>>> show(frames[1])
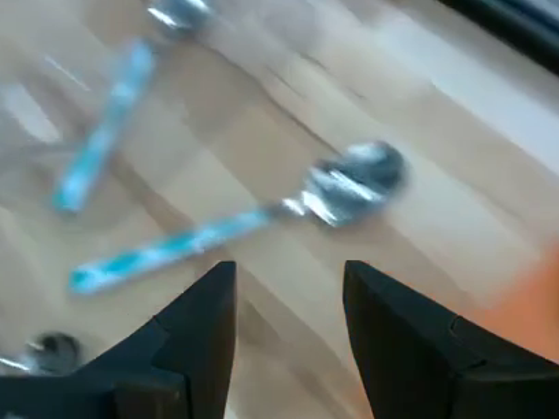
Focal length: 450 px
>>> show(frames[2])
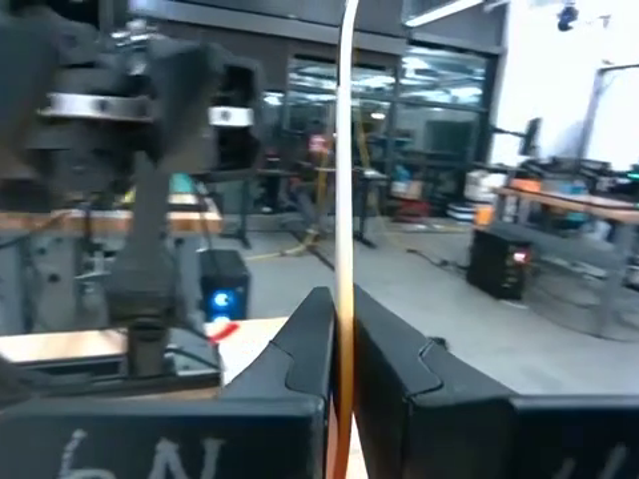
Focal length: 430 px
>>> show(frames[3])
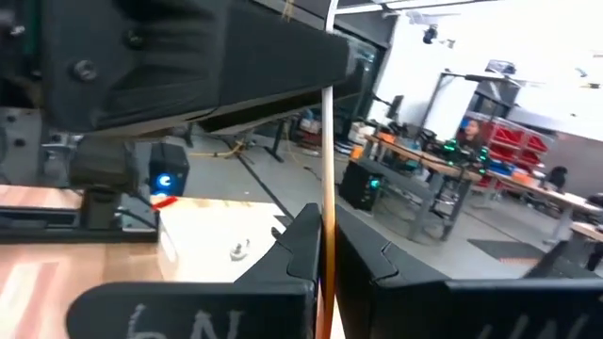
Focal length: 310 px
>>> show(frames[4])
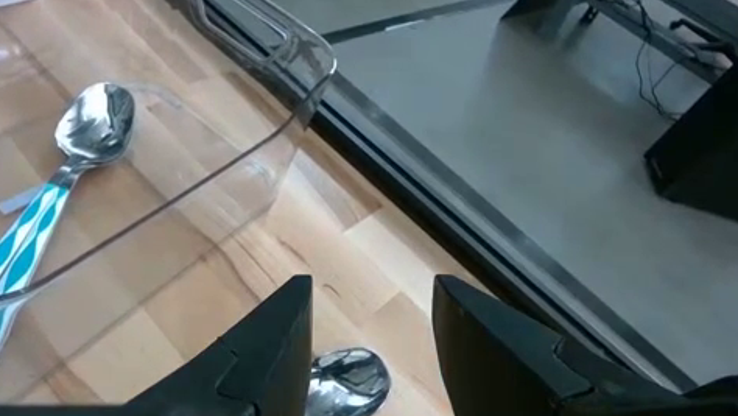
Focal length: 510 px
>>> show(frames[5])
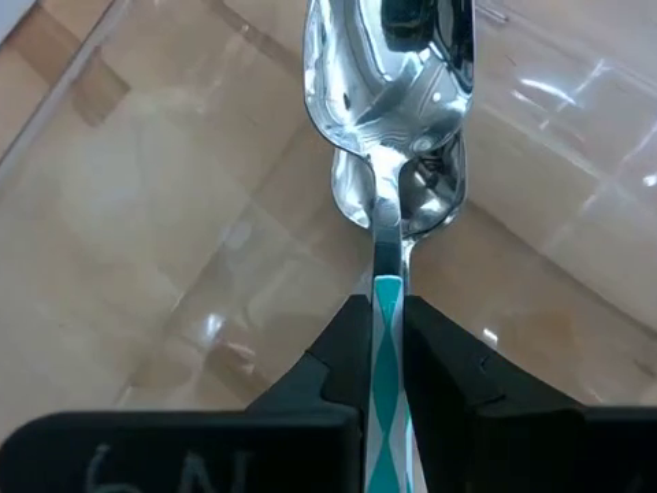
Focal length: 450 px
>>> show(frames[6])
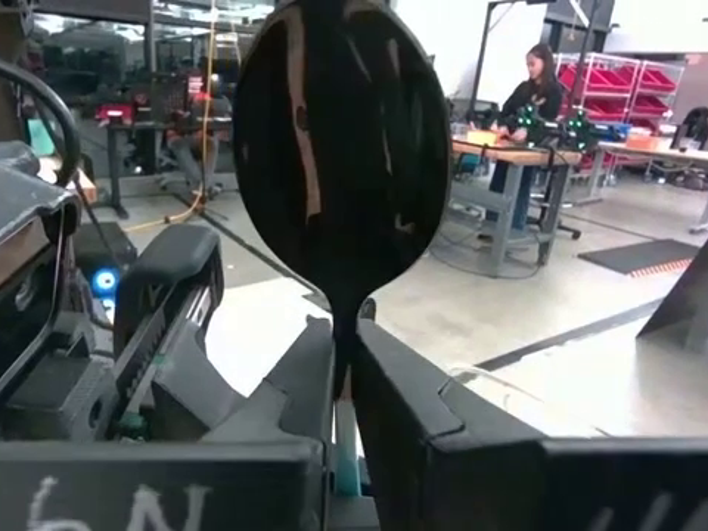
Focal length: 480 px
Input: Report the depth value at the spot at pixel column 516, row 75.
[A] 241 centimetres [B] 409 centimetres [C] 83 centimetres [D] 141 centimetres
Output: B
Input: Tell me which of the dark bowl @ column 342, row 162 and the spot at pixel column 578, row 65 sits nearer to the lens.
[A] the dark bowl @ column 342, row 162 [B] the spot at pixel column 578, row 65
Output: A
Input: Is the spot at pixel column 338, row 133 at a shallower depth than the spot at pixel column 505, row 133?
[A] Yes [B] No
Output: A
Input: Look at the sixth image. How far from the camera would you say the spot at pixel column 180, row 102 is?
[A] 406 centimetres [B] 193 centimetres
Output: A
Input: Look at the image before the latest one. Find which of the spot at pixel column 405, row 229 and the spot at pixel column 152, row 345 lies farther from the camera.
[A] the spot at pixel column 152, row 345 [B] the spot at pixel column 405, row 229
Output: A
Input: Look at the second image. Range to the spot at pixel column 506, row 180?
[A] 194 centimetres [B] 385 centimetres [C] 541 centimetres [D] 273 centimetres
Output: B
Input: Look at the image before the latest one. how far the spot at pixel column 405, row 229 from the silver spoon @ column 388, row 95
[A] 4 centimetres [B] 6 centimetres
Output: A
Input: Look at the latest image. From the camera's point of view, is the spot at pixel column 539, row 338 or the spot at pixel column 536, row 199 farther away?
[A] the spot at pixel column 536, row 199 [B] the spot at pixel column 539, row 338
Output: A
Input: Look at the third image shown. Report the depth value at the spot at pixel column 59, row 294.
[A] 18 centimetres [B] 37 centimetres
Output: B
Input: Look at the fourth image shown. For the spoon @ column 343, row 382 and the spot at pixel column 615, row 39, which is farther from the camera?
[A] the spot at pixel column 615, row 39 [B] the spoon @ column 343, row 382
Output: A
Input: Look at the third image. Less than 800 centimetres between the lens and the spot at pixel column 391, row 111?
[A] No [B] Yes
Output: B
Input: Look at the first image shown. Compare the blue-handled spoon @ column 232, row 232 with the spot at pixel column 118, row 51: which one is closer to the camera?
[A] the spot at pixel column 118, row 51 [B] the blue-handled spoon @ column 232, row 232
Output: B
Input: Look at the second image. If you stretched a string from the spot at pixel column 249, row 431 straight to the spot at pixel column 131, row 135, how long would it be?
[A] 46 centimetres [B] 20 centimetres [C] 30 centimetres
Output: B
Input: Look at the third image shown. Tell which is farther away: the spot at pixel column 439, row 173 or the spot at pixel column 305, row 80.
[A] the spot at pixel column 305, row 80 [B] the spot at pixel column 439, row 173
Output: B
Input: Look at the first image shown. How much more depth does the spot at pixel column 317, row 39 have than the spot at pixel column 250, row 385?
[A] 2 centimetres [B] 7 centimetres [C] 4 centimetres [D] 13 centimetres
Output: B
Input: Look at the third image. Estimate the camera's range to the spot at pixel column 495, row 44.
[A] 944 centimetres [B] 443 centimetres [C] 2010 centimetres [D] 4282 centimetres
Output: B
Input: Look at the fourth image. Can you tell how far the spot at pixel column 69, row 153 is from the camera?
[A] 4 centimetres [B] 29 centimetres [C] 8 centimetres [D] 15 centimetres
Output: B
